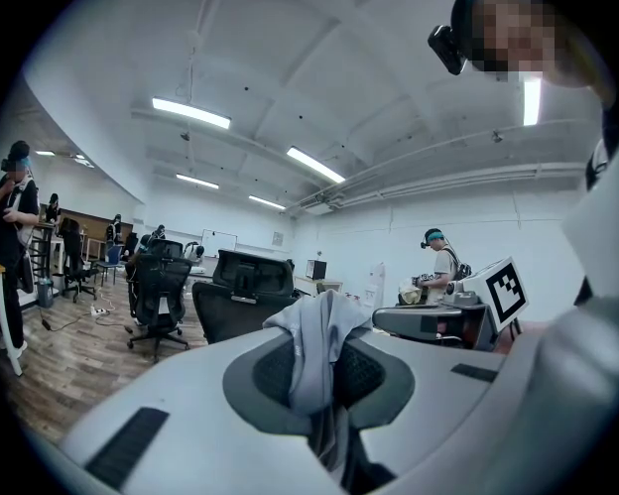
Of point (379, 270) and point (300, 123), the one farther from the camera is point (379, 270).
Judging by eye, point (379, 207) is 3.38 metres from the camera.
In the comparison between point (394, 259) and point (261, 207), the closer to the camera is point (394, 259).
The nearer to the camera, of point (224, 224) and point (321, 150), is point (321, 150).
Point (321, 150) and point (379, 207) sit about 1.91 metres from each other.
In the real scene, point (261, 207) and point (224, 224) are separated by 1.53 metres, point to point.
